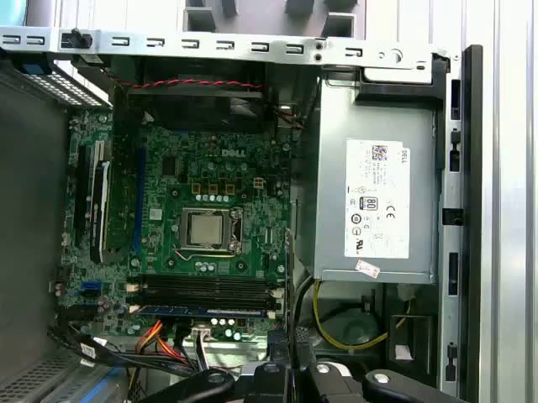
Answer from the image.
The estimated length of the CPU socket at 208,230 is 2.6 inches.
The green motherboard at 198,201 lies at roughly 14.1 inches from the camera.
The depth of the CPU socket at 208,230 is 13.9 inches.
